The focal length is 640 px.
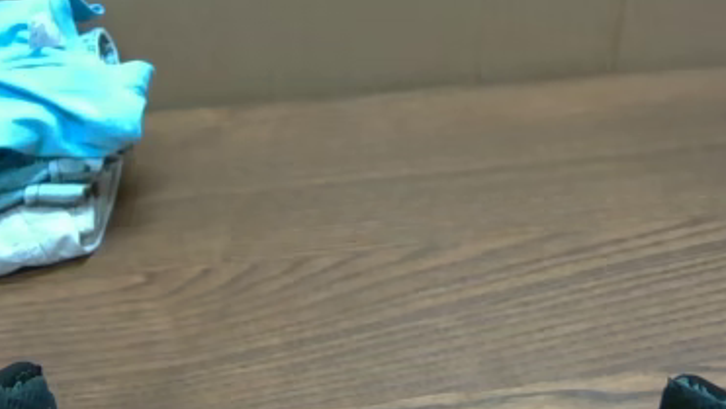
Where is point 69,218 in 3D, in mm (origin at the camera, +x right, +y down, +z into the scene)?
(-184, 8, 396)

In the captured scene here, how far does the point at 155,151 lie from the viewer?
539mm

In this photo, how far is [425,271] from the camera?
1.285ft

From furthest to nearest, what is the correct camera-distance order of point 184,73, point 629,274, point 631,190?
1. point 184,73
2. point 631,190
3. point 629,274

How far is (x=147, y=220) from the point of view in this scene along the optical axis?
44.8 cm

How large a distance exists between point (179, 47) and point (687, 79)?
49.9cm

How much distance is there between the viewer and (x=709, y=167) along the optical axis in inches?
19.03

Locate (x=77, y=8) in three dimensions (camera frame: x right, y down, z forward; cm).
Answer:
(-22.2, -15.2, 48.5)

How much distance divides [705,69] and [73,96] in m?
0.594

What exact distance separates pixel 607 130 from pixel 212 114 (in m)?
0.356

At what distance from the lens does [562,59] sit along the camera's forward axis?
2.110 feet

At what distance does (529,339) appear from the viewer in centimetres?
34.1

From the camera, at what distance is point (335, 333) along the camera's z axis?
0.349m

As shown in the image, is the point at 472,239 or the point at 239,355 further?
the point at 472,239

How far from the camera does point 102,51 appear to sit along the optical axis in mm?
495

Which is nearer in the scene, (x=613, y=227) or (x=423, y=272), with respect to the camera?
(x=423, y=272)

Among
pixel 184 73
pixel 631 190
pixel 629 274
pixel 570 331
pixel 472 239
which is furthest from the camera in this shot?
pixel 184 73

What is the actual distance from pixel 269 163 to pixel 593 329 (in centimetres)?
27.9

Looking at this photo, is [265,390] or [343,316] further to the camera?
[343,316]

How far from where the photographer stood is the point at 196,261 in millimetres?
407

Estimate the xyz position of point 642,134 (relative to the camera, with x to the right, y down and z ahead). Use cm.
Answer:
(23.4, -5.9, 53.1)

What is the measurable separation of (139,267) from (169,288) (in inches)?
1.32

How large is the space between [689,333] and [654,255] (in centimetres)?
6.8
